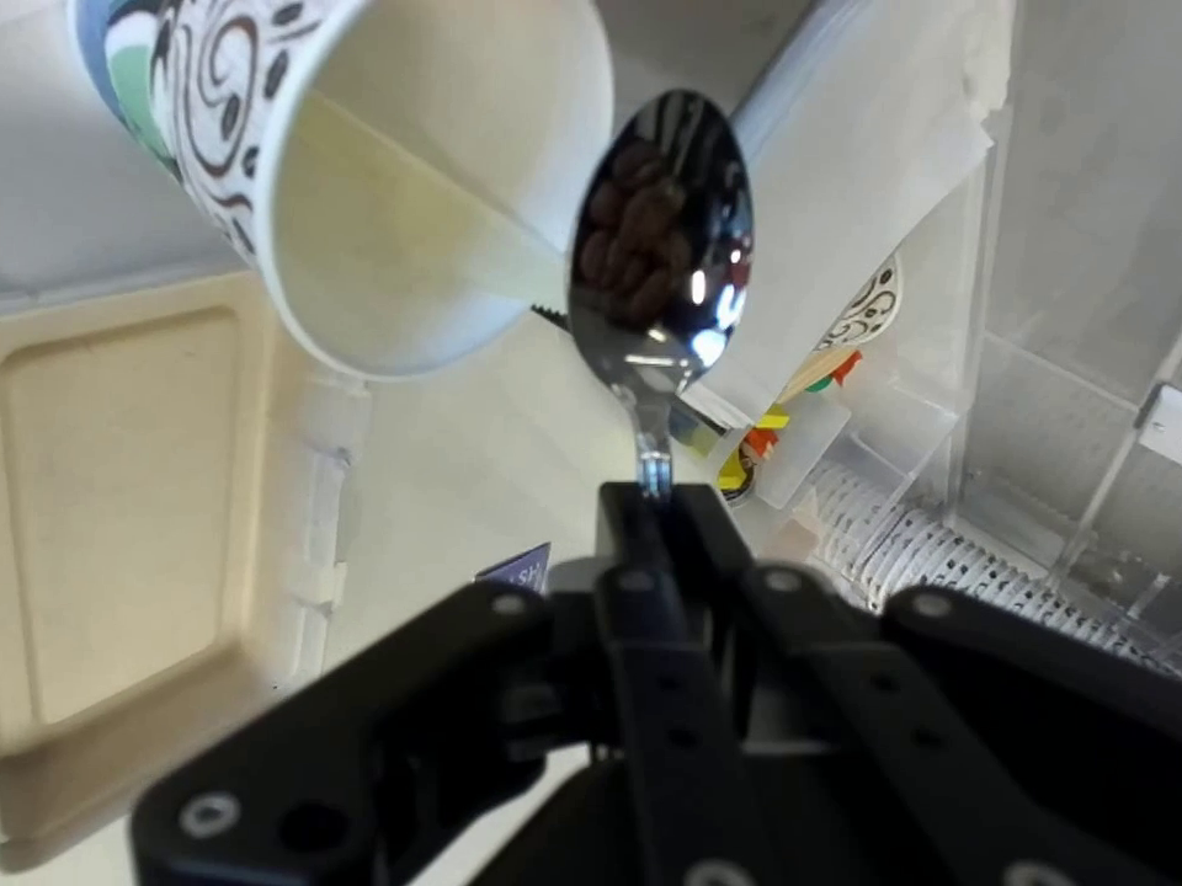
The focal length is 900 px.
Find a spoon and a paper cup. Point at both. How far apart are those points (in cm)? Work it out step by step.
Spoon: at (664, 231), depth ≈ 15.8 cm
Paper cup: at (281, 96), depth ≈ 14.7 cm
Offset in the image plane ≈ 6.7 cm
Depth offset = 15.8 - 14.7 = 1.1 cm
Distance = √(offset in the image plane² + depth offset²) = √(6.7² + 1.1²) = 6.8 cm
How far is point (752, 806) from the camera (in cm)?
7.6
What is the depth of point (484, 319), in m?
0.220
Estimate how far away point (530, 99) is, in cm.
20.6
